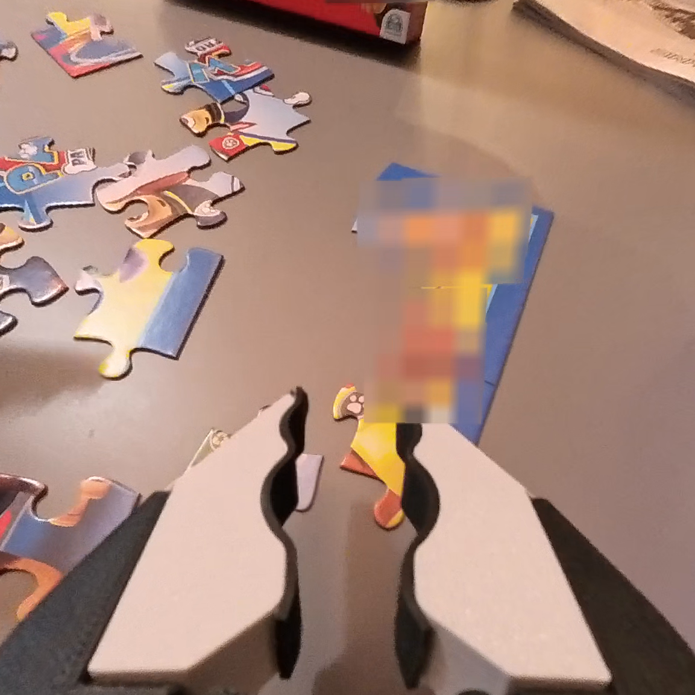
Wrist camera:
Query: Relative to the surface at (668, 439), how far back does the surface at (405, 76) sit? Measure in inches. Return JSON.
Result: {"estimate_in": 5.9}
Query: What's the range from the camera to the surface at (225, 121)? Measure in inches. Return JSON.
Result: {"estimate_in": 11.7}
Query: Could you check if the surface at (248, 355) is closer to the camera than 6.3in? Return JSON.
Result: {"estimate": false}
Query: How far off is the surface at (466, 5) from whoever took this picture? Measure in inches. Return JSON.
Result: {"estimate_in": 15.6}
